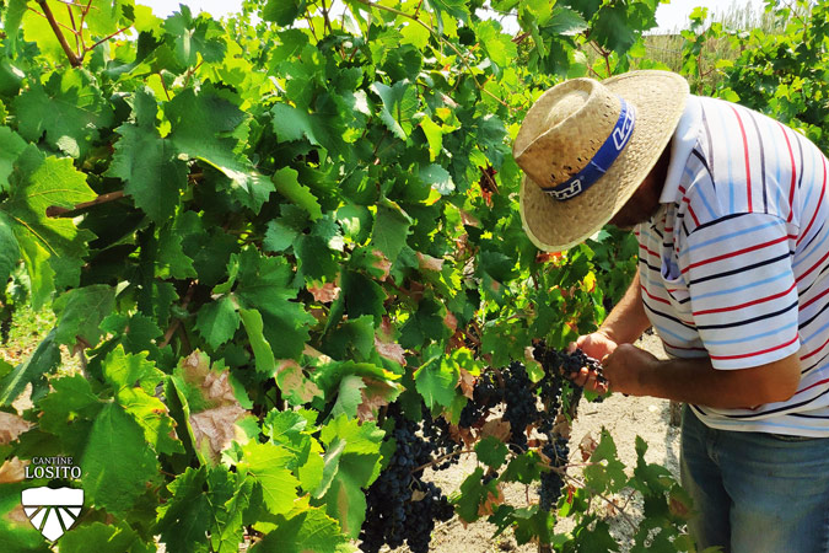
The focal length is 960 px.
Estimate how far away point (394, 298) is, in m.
1.61
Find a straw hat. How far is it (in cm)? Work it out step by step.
Pixel: (592, 150)
Edge pixels: (525, 230), (661, 71)
Apparent span = √((661 − 525)² + (230 − 71)²) = 209 px
True span ≈ 33.4 cm
Distance from the camera = focal length × true span / apparent span = 960 × 33.4 / 209 = 153.4 cm
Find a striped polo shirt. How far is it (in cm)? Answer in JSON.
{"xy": [766, 270], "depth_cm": 139.7}
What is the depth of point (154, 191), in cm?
114.4
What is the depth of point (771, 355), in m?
1.44
